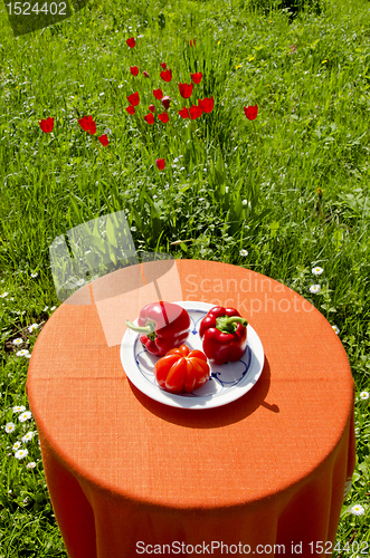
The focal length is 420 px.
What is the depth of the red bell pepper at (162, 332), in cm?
136.6
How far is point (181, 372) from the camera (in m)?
1.24
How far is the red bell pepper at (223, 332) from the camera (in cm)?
133.0
